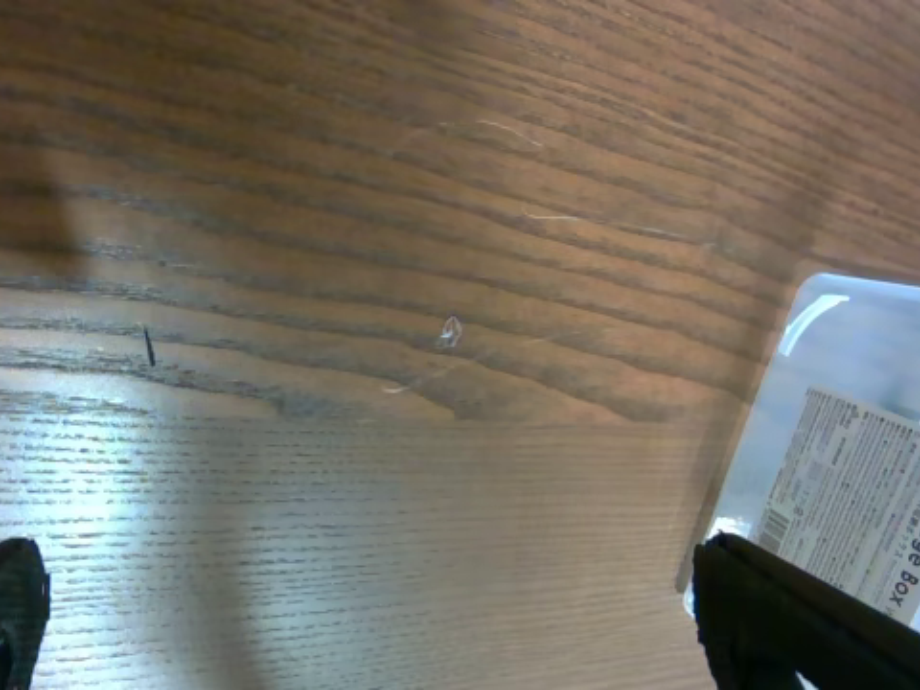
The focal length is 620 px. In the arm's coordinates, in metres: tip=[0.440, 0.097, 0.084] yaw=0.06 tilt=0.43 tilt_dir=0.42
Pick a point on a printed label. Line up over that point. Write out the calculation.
Printed label: at (876, 487)
Spot straight below the gripper: (263, 371)
Error right in the image ≈ 0.192 m
Error up in the image ≈ -0.047 m
Image right, in the arm's axes = (cos(yaw), sin(yaw)) = (cos(0.06), sin(0.06)) = (0.998, 0.060)
Image up, in the arm's axes = (-sin(yaw), cos(yaw)) = (-0.060, 0.998)
Move = error right * image right + error up * image up = 0.192 * (0.998, 0.060) + (-0.047) * (-0.060, 0.998) = (0.194, -0.035) m
New position = tip + move = (0.440, 0.097) + (0.194, -0.035) = (0.634, 0.062) m
Length of the move = sqrt(0.194^2 + (-0.035)^2) = 0.197 m
Lined up to begin with (within 0.02 m)? 0.197 >= 0.02, so no
